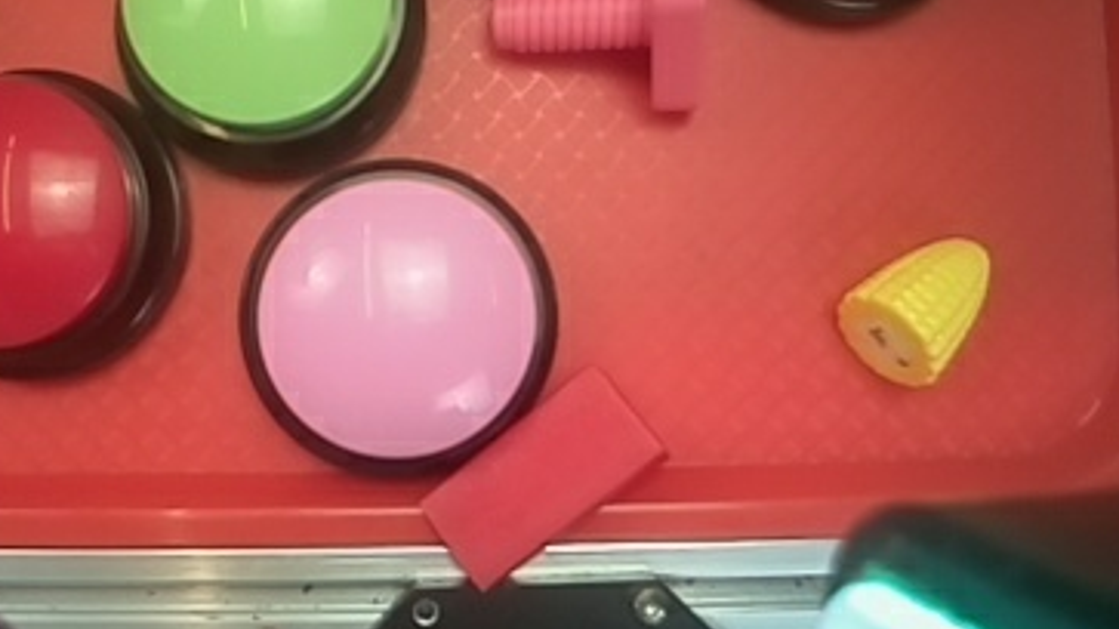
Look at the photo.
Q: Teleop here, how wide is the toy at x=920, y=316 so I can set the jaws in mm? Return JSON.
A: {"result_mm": 30}
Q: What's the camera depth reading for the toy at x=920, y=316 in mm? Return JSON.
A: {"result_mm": 266}
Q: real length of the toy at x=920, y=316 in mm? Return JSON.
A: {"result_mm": 46}
